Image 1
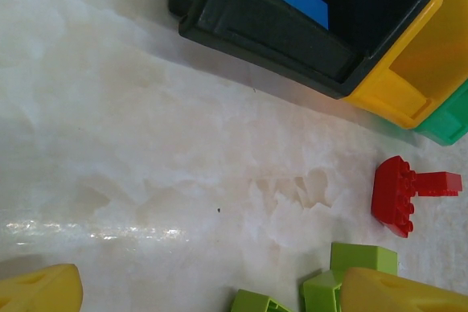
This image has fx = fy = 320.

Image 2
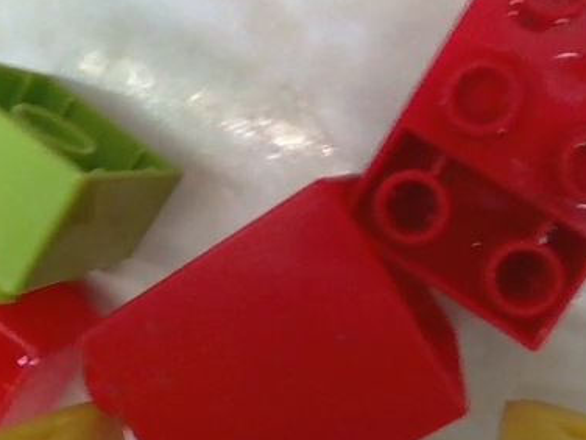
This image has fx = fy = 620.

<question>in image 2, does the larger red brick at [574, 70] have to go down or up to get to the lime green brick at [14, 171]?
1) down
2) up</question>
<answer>1</answer>
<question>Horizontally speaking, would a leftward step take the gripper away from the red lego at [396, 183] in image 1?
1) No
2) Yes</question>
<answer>2</answer>
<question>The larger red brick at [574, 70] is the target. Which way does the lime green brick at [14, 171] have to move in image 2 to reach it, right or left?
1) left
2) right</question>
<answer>2</answer>
